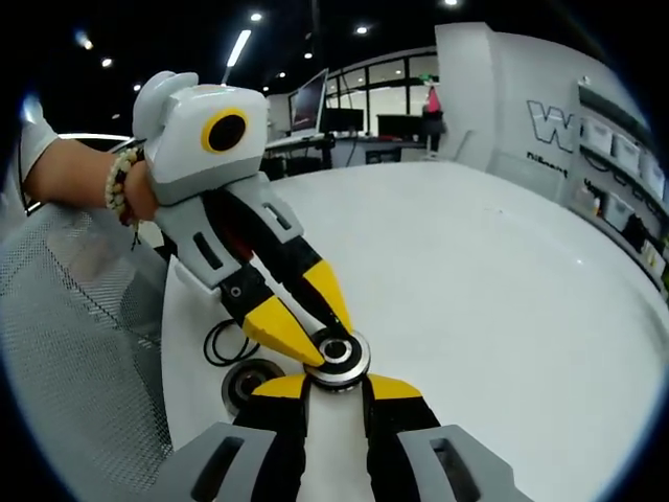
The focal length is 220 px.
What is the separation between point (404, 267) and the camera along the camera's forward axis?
0.740 ft

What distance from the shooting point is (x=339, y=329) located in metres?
0.131

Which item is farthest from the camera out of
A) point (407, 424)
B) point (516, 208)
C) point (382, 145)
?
point (382, 145)

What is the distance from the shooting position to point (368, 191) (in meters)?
0.440

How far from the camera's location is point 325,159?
75.8cm

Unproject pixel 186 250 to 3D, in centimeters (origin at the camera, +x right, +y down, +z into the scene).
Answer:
(-7.7, -0.8, 9.4)

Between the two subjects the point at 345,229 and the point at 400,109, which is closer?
the point at 345,229

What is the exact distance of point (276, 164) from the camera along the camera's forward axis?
2813mm

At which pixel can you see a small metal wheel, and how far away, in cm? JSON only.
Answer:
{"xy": [342, 358], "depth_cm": 12.0}

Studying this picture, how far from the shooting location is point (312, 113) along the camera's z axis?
60.2 centimetres

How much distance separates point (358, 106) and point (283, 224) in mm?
4205

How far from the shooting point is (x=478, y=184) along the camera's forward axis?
1.907 ft

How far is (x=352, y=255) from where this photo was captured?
9.65 inches

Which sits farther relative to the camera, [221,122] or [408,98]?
[408,98]

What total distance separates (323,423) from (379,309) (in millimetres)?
102

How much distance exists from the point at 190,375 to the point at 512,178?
130.4 centimetres

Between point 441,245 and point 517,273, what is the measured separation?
0.365 ft

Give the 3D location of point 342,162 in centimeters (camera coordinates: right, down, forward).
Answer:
(4.7, -97.9, 192.8)
